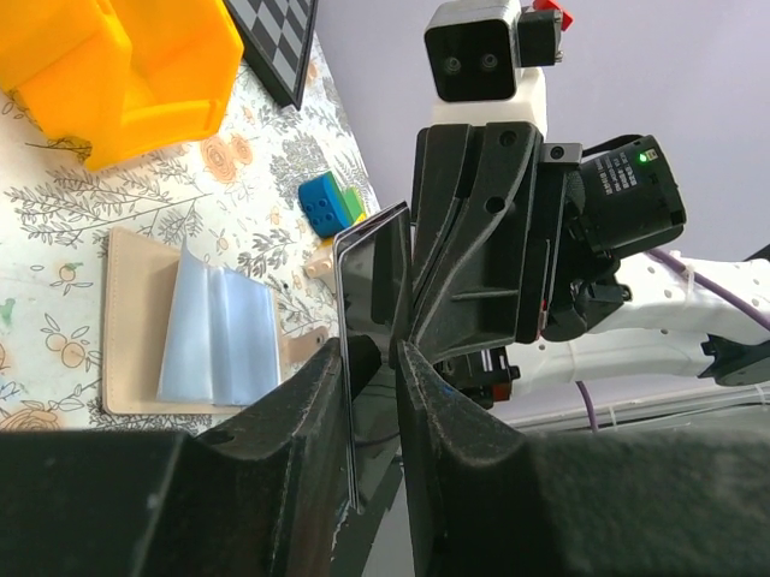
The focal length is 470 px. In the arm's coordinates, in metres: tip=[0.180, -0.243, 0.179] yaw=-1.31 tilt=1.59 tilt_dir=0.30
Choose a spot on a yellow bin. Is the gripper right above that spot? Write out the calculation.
Yellow bin: at (65, 60)
Where the gripper would land: (370, 349)
Gap right in the picture ~ -0.095 m
Gap up in the picture ~ 0.136 m
Picture right, in the arm's axes = (cos(yaw), sin(yaw)) = (cos(-1.31), sin(-1.31)) = (0.258, -0.966)
Picture up, in the arm's axes = (-sin(yaw), cos(yaw)) = (0.966, 0.258)
Move = gap right * picture right + gap up * picture up = -0.095 * (0.258, -0.966) + 0.136 * (0.966, 0.258) = (0.107, 0.127) m
Target = tip + move = (0.180, -0.243) + (0.107, 0.127) = (0.287, -0.116) m
Length of the move = sqrt(0.107**2 + 0.127**2) = 0.166 m
Lined up (within 0.02 m)? 0.166 >= 0.02, so no
